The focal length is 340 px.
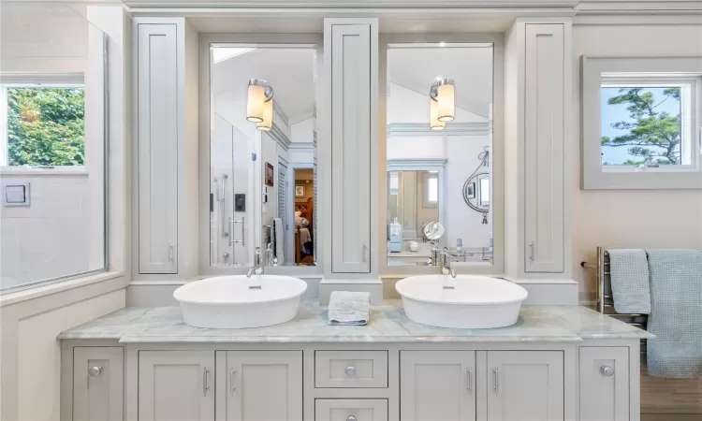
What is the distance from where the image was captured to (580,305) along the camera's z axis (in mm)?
2006

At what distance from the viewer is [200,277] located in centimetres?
199

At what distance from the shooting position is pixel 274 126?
6.70 ft

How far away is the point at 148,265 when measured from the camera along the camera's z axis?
186 cm

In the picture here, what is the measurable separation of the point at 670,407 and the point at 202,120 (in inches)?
127

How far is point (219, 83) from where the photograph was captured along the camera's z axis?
2059 mm

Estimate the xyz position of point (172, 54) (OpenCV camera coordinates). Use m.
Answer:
(-0.96, -0.84, 1.86)

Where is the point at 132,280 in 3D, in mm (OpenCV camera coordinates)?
(-1181, 377, 1863)

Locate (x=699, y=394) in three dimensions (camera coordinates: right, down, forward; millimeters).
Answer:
(2042, 1077, 2020)

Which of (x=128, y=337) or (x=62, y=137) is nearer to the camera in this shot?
(x=128, y=337)

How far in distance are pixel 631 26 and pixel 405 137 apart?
147 cm

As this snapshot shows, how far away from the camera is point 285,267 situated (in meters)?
2.05

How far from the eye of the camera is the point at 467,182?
2.05 meters

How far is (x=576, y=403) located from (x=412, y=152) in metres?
1.44

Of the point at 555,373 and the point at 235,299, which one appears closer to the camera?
the point at 555,373

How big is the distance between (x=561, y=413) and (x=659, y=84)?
201 centimetres

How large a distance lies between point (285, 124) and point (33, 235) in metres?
1.35

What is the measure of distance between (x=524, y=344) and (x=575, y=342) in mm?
221

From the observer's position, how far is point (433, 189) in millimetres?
2062

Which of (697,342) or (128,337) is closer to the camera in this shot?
(128,337)

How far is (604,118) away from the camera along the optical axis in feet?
6.90
